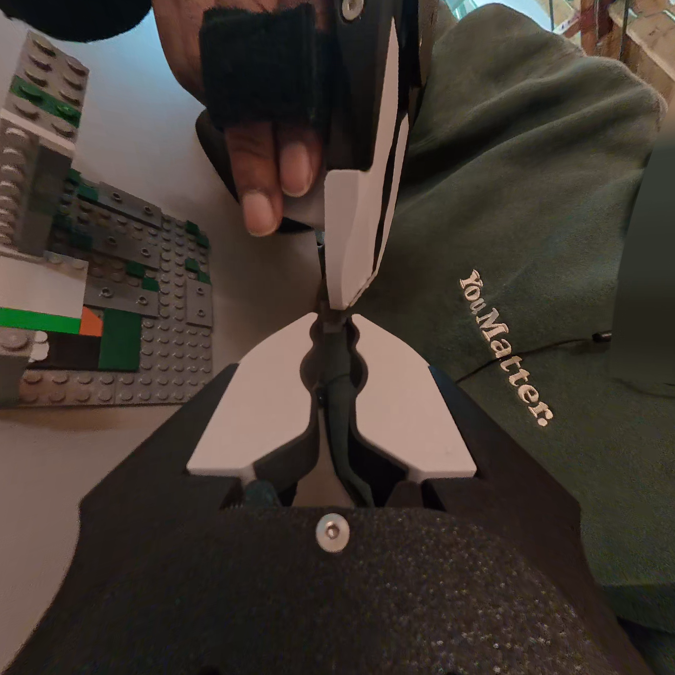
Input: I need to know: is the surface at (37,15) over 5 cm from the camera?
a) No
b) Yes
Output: b)
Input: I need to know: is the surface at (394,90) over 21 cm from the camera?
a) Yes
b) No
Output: b)
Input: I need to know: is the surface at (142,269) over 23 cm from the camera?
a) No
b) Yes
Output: a)
